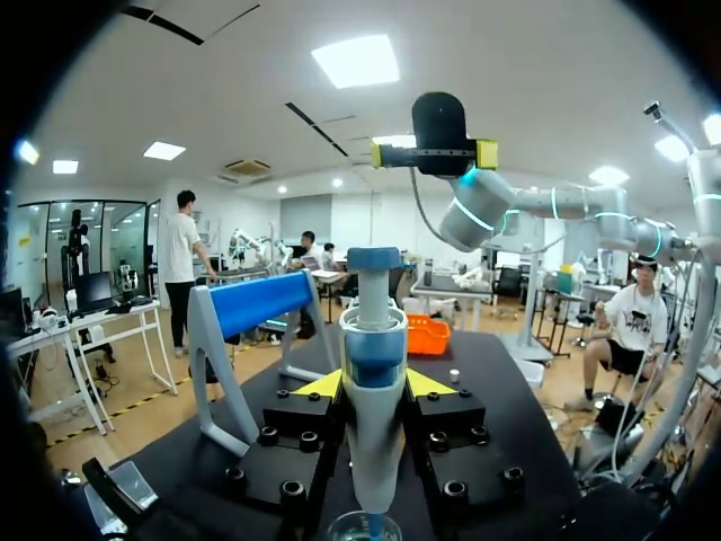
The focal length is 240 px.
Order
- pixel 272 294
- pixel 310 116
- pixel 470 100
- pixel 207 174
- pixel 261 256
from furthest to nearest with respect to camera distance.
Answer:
1. pixel 207 174
2. pixel 261 256
3. pixel 310 116
4. pixel 470 100
5. pixel 272 294

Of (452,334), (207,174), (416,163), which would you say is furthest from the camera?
(207,174)

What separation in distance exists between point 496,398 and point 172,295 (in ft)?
8.29

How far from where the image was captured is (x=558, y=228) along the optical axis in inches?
180.92

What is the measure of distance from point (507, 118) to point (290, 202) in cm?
566.8

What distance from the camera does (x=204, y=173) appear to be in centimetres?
333.7

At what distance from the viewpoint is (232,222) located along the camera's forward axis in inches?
186.78

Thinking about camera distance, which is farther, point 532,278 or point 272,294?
point 532,278

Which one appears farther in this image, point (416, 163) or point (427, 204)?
point (427, 204)

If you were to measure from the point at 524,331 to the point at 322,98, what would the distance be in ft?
10.82

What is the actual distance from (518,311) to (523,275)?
72.5 cm

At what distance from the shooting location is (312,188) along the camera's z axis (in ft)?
17.45

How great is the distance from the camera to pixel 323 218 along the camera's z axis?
19.453 feet

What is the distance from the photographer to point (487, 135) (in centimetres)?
240.2

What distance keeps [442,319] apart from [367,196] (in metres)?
4.02

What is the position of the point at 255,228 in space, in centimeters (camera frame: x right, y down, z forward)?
(-300.8, -138.4, 551.9)

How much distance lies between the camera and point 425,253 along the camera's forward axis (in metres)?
5.42

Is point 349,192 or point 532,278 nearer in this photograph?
point 532,278

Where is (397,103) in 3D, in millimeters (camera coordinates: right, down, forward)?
(256, -1859, 1969)

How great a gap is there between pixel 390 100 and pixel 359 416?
266.0 cm

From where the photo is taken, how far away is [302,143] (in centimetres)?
293.6

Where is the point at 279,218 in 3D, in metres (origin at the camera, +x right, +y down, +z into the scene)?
(-2.613, -1.811, 6.251)

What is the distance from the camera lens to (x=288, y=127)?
2.39 metres
